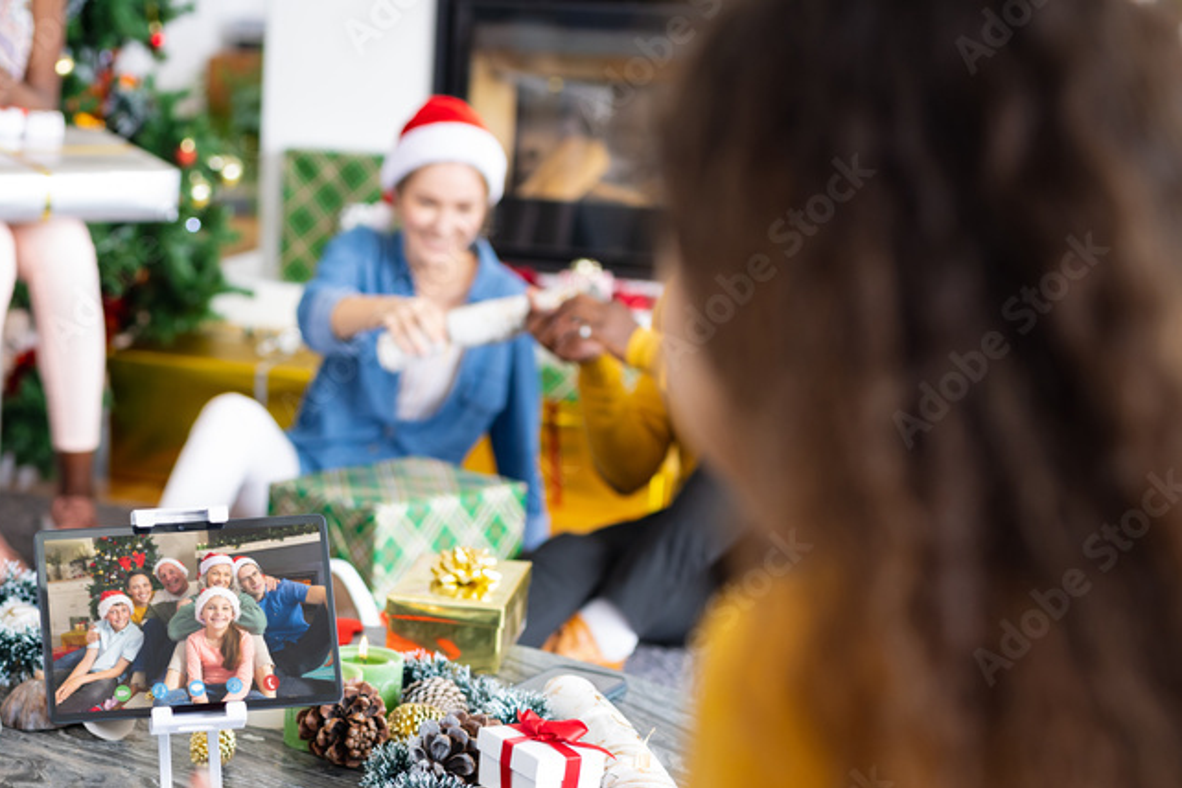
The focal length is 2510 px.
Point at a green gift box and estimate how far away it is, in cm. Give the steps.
Position in the image: (405, 514)
Opposite edges: (269, 510), (521, 518)
Span in the image = sqrt((521 - 269)^2 + (518 - 510)^2) = 252 px
True span ≈ 32.9 cm
Distance from the camera = focal length * true span / span in the image = 2510 * 32.9 / 252 = 327.7 cm
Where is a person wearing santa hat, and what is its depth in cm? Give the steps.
Position in the image: (415, 317)
Opposite edges: (264, 512), (507, 162)
Span in the image = sqrt((507 - 264)^2 + (512 - 162)^2) = 426 px
True span ≈ 63.0 cm
Distance from the camera = focal length * true span / span in the image = 2510 * 63.0 / 426 = 371.2 cm
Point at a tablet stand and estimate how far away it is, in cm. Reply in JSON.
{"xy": [164, 726], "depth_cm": 231.0}
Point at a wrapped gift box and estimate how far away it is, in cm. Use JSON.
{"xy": [6, 175], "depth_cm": 361.1}
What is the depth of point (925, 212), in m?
1.704
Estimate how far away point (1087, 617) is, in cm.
170.8
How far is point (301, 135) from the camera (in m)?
4.919
